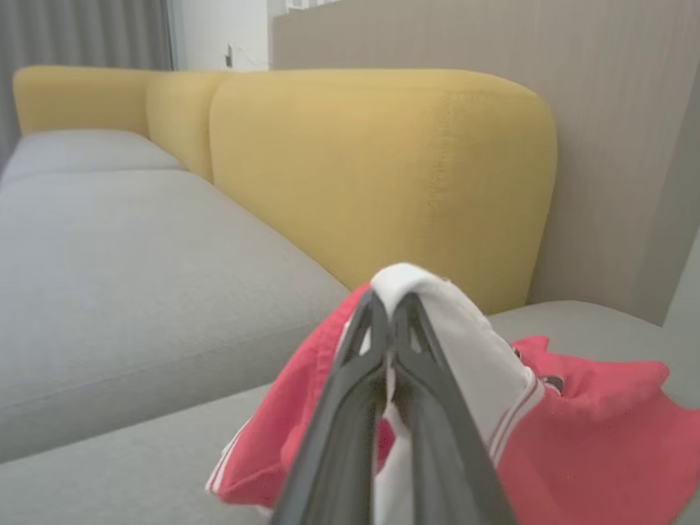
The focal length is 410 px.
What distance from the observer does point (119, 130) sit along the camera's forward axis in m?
2.35

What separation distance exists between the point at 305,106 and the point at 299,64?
2.498 ft

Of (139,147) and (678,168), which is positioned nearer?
(678,168)

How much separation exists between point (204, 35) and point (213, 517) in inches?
103.23

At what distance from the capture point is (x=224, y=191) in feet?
4.39

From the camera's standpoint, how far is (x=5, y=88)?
2.72m

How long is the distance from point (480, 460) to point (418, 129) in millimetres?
551

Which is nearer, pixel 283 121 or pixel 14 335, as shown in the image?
pixel 14 335

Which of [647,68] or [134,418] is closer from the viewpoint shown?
[134,418]

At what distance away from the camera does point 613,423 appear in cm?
30.4

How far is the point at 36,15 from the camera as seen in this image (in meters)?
2.68

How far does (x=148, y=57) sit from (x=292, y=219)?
2889mm

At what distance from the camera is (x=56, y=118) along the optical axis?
225.2 centimetres

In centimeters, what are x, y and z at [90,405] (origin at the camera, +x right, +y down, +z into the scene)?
(-26.8, 14.9, 44.1)

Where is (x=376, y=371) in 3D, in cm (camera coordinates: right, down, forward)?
(0.5, 2.1, 7.8)

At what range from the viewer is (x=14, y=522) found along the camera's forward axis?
258 millimetres

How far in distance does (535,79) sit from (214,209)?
728 millimetres

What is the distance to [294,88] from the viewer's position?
0.89m

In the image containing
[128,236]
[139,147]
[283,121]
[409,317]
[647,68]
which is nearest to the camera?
[409,317]

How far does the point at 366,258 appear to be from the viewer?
2.226ft

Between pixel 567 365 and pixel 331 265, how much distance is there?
48.8 cm

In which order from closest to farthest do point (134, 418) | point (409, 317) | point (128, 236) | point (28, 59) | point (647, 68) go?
1. point (409, 317)
2. point (134, 418)
3. point (647, 68)
4. point (128, 236)
5. point (28, 59)

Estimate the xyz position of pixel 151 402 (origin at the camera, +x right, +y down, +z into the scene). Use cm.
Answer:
(-21.9, 15.5, 46.7)
